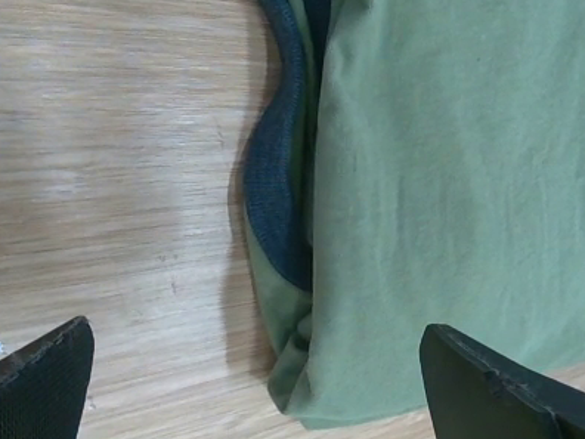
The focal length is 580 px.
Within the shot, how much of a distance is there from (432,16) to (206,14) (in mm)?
75

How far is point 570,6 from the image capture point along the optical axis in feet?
0.778

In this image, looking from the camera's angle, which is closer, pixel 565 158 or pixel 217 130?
pixel 217 130

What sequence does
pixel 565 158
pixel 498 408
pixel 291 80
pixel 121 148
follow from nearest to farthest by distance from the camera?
1. pixel 498 408
2. pixel 121 148
3. pixel 291 80
4. pixel 565 158

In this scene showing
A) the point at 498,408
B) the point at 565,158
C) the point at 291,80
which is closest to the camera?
the point at 498,408

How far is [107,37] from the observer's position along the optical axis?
174 mm

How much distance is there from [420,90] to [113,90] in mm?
100

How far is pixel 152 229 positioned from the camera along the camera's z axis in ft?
0.629

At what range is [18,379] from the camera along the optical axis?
3.88 inches

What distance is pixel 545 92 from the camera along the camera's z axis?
23.4 centimetres

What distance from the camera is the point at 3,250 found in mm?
167

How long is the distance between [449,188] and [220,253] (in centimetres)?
8.5

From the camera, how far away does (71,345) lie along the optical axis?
0.125 m

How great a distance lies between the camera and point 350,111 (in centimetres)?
18.7

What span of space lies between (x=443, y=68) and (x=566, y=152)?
7.7 centimetres

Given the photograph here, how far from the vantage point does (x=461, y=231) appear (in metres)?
0.215

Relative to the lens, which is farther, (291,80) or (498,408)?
(291,80)

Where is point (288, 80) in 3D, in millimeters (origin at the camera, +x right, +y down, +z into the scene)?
(-1, -47, 202)

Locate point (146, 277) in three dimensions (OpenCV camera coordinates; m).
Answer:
(-0.049, 0.019, 0.193)

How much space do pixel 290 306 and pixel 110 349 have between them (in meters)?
0.065

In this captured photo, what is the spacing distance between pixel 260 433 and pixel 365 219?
10.4cm

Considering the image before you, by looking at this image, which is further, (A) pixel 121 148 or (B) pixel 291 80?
(B) pixel 291 80

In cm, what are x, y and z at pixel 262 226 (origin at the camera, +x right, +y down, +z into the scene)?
(-1.1, 0.3, 20.1)
